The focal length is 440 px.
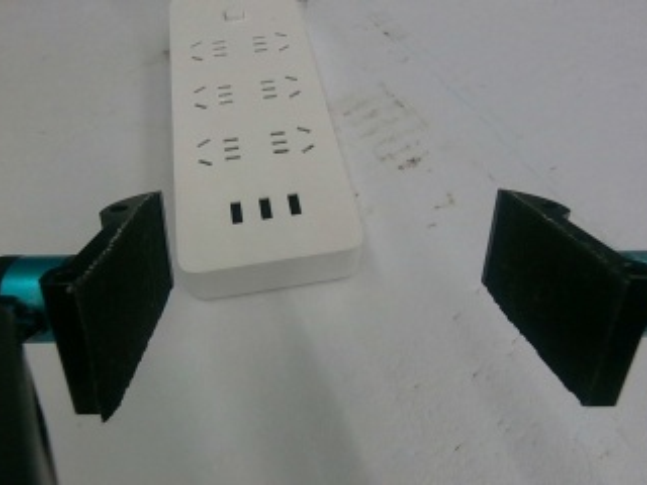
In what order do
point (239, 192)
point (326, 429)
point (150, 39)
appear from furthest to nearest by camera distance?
point (150, 39), point (239, 192), point (326, 429)

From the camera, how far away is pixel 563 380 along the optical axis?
8.9 centimetres

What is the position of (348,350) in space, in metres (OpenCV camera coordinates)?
(0.011, 0.050, 0.205)

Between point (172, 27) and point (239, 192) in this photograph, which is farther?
point (172, 27)

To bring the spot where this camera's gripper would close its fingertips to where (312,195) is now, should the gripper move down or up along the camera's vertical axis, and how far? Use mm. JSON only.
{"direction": "up", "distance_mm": 29}

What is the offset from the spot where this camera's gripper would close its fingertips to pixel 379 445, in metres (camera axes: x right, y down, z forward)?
(0.022, 0.078, 0.072)

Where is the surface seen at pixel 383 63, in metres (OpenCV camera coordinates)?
(0.041, -0.126, 0.312)

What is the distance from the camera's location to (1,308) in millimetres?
65

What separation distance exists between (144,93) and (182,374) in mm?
193

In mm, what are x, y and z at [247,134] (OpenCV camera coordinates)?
(-40, -57, 231)

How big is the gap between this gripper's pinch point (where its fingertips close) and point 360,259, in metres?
0.119

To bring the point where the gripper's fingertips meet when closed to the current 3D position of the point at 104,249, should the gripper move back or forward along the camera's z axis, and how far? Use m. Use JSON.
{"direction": "back", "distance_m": 0.035}

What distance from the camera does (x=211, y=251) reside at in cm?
19.3

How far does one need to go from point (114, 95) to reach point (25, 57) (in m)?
0.084

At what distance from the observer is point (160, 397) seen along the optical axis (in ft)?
0.621

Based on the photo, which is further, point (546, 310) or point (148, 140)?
point (148, 140)

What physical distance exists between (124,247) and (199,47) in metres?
0.224

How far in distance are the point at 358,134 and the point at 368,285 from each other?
4.06 inches

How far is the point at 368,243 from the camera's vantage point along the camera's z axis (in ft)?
0.770

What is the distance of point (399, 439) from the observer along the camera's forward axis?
187 millimetres

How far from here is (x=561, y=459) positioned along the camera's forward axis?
18.7 cm

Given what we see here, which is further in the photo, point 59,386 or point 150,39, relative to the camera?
point 150,39

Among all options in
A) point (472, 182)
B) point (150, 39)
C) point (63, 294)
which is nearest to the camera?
point (63, 294)

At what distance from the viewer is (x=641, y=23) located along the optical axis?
350 mm

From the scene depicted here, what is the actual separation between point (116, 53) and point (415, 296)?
0.881 feet

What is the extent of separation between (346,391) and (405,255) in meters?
0.077

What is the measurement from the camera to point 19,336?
62 millimetres
